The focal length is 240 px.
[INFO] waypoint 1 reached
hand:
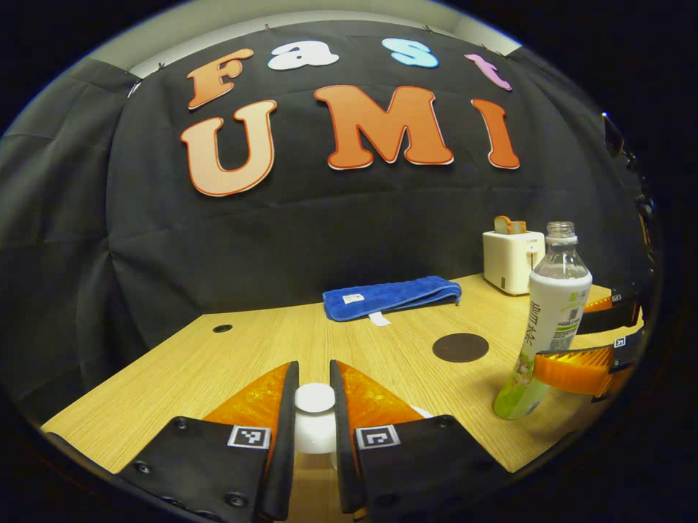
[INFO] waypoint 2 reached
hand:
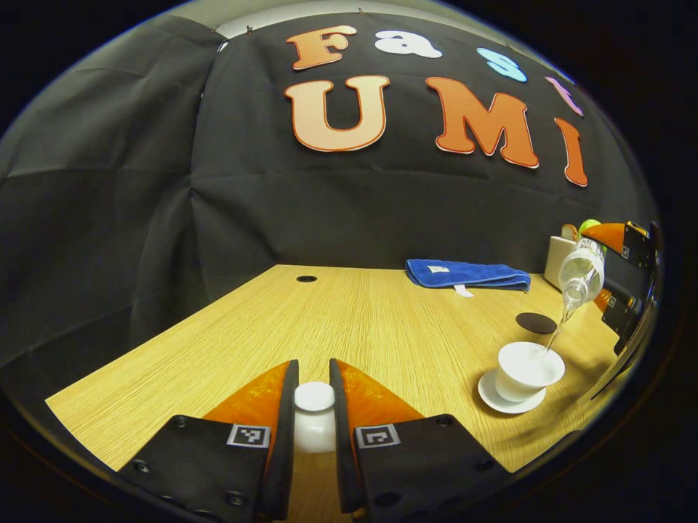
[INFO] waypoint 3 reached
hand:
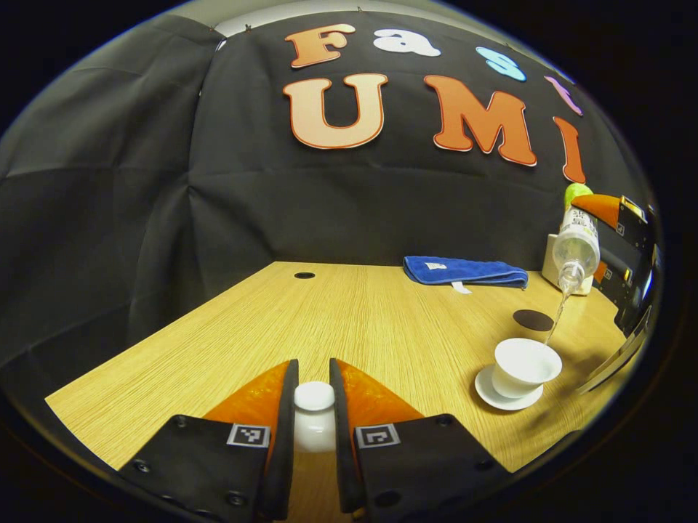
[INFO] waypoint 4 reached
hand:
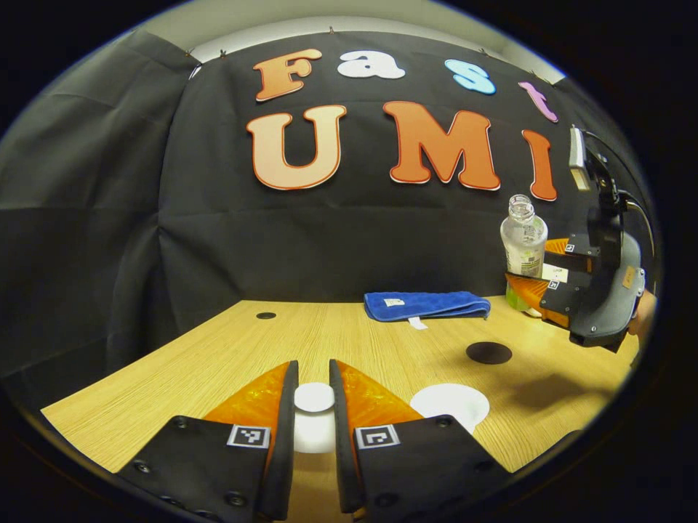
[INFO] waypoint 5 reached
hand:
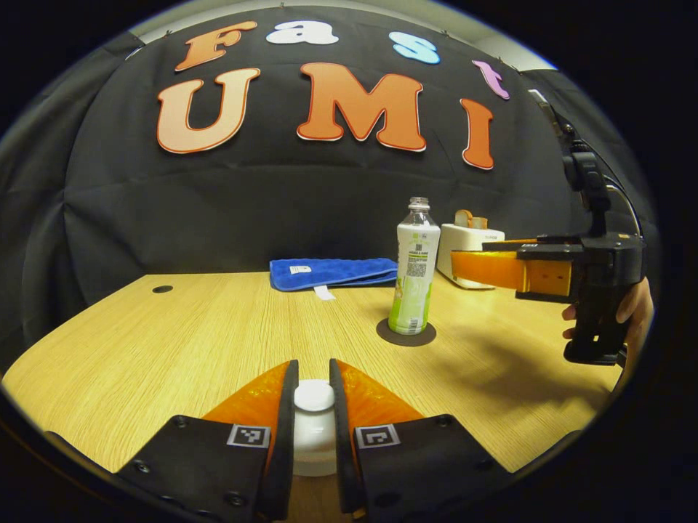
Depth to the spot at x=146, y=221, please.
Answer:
The spot at x=146, y=221 sits about 46.1 centimetres away.
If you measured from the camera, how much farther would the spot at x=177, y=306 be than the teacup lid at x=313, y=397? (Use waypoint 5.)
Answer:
27.8 centimetres.
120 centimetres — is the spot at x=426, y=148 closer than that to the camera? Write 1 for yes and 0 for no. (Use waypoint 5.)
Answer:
1
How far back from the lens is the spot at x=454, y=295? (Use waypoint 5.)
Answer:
Its depth is about 50.9 centimetres.
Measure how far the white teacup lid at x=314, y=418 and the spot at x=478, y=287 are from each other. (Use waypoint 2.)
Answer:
approx 62.8 centimetres
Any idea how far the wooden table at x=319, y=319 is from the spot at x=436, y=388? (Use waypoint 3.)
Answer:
Somewhere around 23.0 centimetres.
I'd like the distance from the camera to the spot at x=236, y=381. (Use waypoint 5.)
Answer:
Its depth is about 20.4 centimetres.
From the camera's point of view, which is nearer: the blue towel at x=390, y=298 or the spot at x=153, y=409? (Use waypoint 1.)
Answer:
The spot at x=153, y=409 is in front.
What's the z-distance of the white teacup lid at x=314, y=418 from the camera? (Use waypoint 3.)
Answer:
Roughly 8.4 centimetres.
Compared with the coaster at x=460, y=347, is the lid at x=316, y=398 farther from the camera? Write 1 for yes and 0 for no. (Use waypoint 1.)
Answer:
0
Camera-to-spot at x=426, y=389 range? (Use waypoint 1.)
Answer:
Looks like 25.1 centimetres.
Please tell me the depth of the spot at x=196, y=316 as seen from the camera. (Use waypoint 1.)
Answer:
It's about 62.3 centimetres away.
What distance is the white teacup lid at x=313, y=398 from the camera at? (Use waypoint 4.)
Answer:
About 9.7 centimetres from the camera.
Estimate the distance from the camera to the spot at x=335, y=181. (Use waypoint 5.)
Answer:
About 59.5 centimetres from the camera.
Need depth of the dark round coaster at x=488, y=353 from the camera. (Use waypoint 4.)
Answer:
Approximately 35.9 centimetres.
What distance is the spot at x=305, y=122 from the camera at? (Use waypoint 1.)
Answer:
About 55.4 centimetres.
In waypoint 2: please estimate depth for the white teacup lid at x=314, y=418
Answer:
That's 8.5 centimetres.
